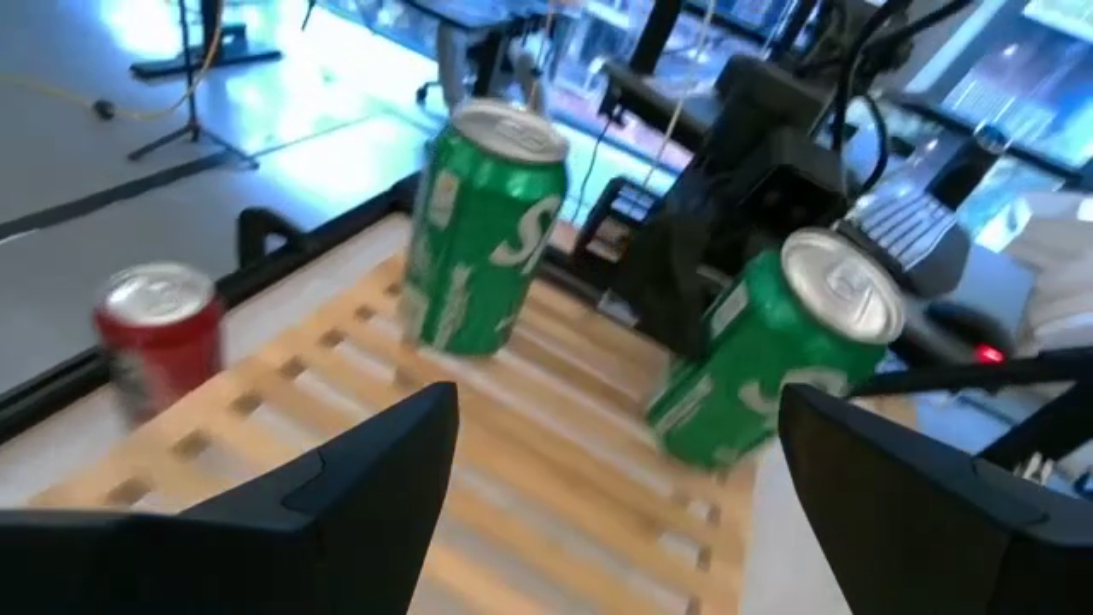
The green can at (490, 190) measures sixty millimetres across.
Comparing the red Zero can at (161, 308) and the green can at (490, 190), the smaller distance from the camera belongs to the green can.
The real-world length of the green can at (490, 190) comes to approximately one hundred twenty-two millimetres.
